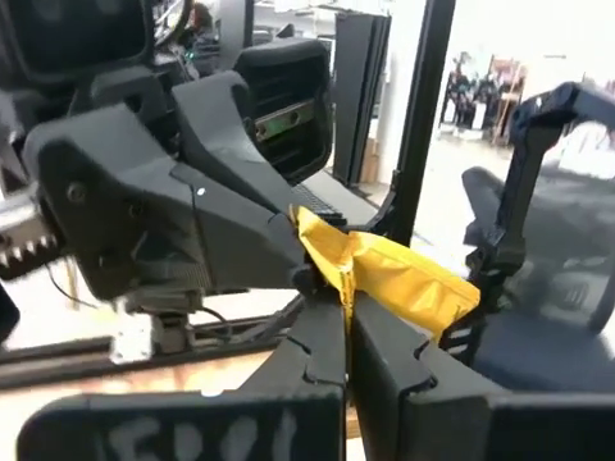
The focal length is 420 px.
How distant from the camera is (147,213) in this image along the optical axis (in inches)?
4.89

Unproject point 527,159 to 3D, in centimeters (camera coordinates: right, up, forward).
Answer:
(37.7, 12.2, 70.8)

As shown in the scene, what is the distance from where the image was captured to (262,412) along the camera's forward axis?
0.117 feet

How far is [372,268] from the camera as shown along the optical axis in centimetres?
9.9

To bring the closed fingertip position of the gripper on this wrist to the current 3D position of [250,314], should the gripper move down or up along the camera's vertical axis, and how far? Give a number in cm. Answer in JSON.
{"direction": "down", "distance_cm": 12.8}

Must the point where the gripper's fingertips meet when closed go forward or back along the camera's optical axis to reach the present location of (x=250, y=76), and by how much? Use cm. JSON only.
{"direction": "forward", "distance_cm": 5.9}

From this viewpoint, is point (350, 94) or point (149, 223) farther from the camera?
point (350, 94)

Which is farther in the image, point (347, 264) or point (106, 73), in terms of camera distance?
point (106, 73)

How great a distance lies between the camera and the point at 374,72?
3.710m

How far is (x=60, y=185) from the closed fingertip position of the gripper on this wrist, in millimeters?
84

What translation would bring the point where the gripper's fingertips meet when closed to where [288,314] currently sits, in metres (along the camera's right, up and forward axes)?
(-0.041, -0.115, 0.558)

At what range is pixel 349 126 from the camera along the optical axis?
157.30 inches

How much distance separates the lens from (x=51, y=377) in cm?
55.6

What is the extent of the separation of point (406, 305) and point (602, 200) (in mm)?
1940

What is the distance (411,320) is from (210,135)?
81mm

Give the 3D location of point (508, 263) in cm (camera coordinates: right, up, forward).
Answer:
(37.4, -6.1, 76.7)

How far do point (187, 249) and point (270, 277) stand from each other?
0.094 ft

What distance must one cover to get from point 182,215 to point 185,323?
0.539 meters

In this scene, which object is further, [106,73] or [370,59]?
[370,59]

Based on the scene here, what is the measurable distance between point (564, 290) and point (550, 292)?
52 millimetres

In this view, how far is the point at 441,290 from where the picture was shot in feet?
0.335

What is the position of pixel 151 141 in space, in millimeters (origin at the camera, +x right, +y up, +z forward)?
(-46, 26, 123)

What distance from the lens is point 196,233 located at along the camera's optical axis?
0.114 meters

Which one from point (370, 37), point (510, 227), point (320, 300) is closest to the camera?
point (320, 300)

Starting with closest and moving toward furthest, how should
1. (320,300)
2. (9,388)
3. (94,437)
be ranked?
(94,437) → (320,300) → (9,388)

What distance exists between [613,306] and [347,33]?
120.19 inches

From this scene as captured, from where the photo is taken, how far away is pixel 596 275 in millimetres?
1600
